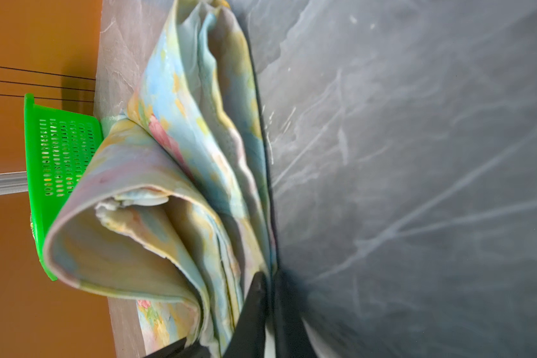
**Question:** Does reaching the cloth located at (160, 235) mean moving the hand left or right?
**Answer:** Pretty sure it's left.

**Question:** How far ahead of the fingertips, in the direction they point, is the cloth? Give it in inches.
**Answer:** 0.8 inches ahead.

